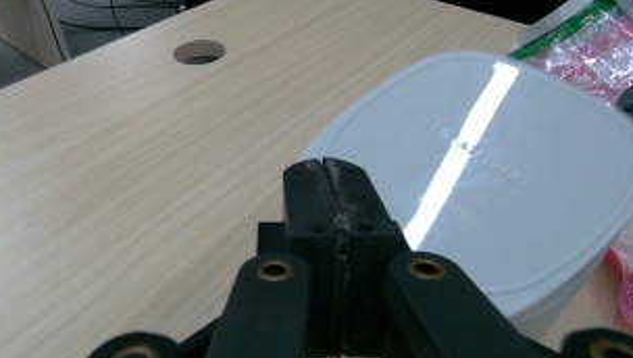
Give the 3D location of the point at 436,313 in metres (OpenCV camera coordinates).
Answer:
(0.016, 0.018, 0.062)

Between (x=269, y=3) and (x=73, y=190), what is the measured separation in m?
0.320

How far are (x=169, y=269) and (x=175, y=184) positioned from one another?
0.066 m

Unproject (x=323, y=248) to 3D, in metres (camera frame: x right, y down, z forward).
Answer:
(0.001, 0.012, 0.079)

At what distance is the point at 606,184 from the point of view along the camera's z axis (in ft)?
0.371

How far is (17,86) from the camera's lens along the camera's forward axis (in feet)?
1.180

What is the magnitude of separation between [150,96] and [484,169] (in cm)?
30.1

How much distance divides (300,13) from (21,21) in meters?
1.402

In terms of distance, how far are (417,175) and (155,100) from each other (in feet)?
0.930

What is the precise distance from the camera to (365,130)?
143 mm

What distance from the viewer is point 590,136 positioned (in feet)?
0.422

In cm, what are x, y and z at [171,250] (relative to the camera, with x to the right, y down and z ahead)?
(-8.0, 4.0, 24.5)

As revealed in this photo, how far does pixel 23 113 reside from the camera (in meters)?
0.333

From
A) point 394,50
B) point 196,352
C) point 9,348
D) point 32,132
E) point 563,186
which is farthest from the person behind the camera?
point 394,50

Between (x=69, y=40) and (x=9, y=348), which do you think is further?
(x=69, y=40)

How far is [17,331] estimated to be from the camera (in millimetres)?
206

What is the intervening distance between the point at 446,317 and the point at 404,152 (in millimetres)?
75

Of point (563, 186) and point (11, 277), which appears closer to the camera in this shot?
point (563, 186)

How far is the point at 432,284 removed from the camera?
0.069 metres

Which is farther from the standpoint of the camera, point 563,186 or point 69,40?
point 69,40

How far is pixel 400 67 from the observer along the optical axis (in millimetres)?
403

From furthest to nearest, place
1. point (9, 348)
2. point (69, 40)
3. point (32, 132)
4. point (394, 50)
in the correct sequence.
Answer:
point (69, 40), point (394, 50), point (32, 132), point (9, 348)

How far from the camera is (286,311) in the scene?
62 millimetres
